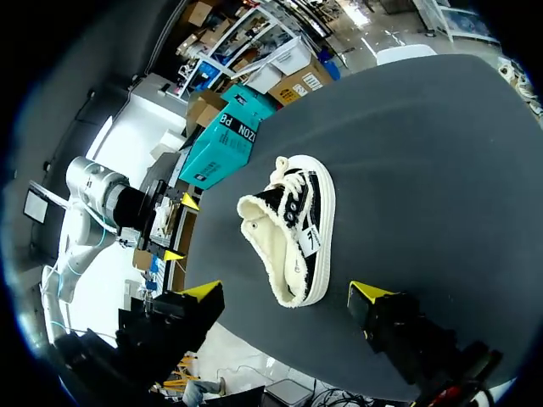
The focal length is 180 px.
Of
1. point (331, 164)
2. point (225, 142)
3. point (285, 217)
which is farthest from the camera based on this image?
point (225, 142)

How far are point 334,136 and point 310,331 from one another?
0.365 m

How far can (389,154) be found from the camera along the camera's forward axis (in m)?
0.240

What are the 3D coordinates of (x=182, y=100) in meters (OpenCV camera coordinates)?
(-1.984, -2.285, 2.554)

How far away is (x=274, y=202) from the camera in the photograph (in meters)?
0.229

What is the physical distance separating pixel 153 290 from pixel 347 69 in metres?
3.261

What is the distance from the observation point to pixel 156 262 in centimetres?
140.4

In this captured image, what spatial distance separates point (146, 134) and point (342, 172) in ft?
12.107

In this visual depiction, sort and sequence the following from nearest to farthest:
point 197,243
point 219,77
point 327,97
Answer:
point 327,97 < point 197,243 < point 219,77

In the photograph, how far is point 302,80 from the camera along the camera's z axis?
1.202 metres

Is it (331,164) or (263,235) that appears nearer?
(263,235)

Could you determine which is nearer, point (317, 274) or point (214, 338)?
point (317, 274)

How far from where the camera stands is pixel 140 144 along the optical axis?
229.4 cm

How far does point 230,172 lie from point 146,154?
3077 millimetres

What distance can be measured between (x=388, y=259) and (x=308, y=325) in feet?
0.511

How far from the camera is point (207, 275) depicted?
51.1 centimetres

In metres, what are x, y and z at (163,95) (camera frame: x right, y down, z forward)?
(-2.369, -2.385, 2.302)

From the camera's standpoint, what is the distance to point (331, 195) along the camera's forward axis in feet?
0.917

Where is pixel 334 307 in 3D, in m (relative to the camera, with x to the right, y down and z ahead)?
(0.074, 0.131, 0.225)

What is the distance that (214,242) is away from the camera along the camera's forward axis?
0.544 metres

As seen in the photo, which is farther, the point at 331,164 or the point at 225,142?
the point at 225,142

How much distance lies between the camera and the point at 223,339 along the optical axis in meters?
1.574

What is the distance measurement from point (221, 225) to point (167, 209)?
1137 millimetres
